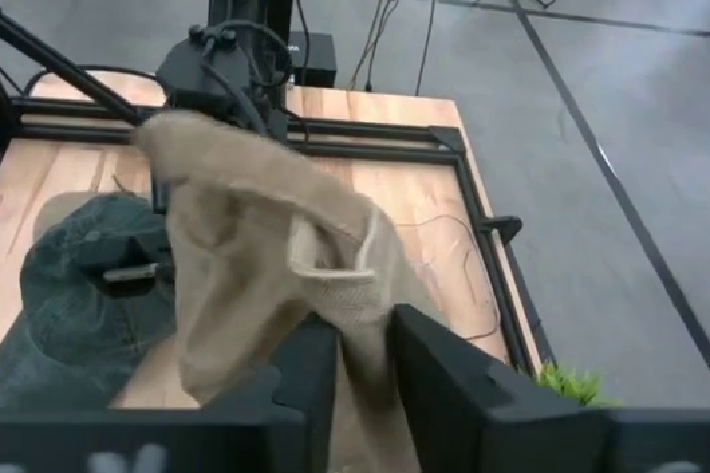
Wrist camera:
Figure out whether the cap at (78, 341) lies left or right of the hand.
left
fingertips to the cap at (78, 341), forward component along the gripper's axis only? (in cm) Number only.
27.5
